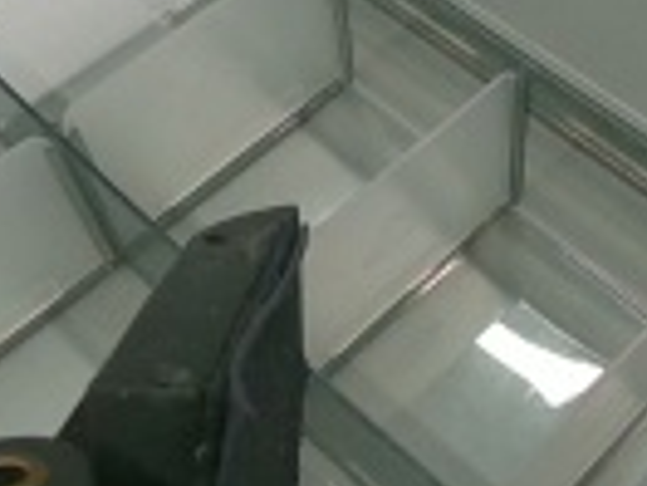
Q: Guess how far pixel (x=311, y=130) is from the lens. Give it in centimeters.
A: 23.0cm
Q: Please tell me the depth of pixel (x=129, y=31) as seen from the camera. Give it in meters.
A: 0.241m
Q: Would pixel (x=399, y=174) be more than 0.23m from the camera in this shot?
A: nope
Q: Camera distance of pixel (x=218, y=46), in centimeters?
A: 20.1cm
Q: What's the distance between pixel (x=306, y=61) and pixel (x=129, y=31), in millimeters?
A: 45mm
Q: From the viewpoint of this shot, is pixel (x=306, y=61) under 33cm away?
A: yep
